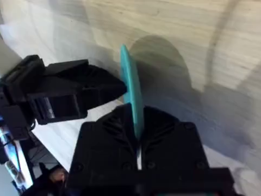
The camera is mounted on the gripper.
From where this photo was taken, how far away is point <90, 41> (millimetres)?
277 mm
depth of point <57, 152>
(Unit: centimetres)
58.5 cm
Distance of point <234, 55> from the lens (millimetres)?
153 mm
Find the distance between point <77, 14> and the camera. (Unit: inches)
10.9 in
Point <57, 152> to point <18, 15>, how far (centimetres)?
36.9 cm
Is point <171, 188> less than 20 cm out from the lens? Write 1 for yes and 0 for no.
1
